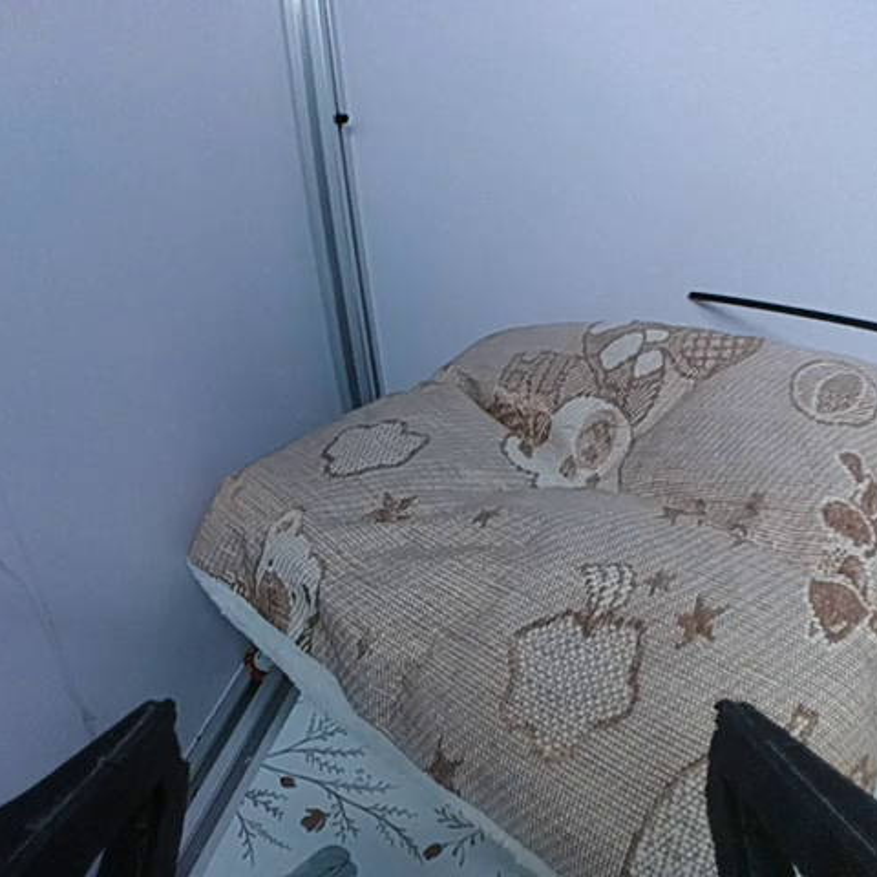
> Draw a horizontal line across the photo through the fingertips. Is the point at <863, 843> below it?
Yes.
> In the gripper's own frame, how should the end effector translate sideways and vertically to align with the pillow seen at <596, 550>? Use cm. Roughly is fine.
Right 5 centimetres; down 5 centimetres.
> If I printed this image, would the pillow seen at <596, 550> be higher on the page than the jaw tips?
Yes.
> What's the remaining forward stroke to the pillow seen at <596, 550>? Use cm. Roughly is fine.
Approx. 12 centimetres.
